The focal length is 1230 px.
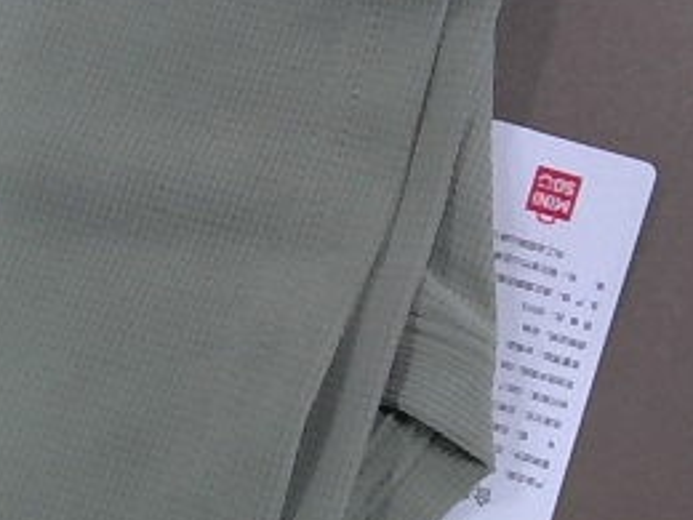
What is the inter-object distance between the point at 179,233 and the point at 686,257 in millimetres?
113

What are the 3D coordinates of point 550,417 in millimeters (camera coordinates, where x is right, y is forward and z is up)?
(45, 271, -35)

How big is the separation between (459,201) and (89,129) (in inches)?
3.35

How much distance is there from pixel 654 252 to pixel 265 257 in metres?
0.086

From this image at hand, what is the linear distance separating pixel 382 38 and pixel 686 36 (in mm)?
68

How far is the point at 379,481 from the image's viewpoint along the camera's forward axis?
0.267 meters

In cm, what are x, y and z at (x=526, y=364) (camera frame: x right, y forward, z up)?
(4.0, 27.3, -2.3)

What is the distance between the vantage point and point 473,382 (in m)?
0.264

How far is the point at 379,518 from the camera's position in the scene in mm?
266

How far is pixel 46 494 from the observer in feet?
0.884

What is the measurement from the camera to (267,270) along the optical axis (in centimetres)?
27.2

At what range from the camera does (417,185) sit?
0.898 feet

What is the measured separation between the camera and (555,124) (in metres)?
0.280

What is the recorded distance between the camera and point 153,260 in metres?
0.275

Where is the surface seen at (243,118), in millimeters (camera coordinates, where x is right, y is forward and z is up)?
(-23, 279, 31)

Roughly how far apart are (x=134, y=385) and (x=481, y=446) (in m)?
0.077

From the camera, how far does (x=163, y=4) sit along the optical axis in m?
0.284

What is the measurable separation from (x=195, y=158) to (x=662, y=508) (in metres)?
0.129
